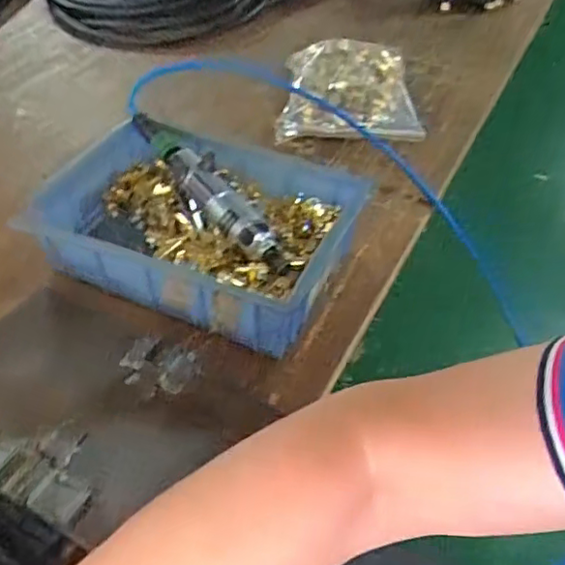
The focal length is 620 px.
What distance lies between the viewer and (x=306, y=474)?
330mm

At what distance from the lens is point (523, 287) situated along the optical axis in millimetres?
2105

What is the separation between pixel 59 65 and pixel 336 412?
2.859ft

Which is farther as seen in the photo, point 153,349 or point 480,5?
point 480,5

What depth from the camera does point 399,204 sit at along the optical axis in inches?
29.29

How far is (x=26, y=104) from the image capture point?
0.886 metres

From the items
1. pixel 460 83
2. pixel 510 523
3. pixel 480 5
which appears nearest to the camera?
pixel 510 523

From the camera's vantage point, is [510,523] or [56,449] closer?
[510,523]

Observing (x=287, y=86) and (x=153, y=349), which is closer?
(x=153, y=349)

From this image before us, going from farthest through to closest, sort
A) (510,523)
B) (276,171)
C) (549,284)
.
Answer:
(549,284) > (276,171) > (510,523)

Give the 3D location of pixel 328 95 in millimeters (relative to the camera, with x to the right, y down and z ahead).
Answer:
(62, -255, 856)

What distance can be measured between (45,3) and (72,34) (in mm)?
128

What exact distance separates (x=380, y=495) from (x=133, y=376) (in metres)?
0.282

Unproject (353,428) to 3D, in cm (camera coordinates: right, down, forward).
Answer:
(3.8, 7.8, 33.4)

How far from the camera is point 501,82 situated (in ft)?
3.597

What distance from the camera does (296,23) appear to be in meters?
1.092

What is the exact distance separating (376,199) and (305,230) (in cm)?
13.4

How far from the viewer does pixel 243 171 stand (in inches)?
26.27

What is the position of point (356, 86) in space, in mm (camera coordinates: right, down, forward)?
(100, -264, 850)

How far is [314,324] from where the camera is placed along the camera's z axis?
0.618 m

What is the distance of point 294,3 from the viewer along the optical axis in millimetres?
1218

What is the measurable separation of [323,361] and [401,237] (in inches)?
8.05

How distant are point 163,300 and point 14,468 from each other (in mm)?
192
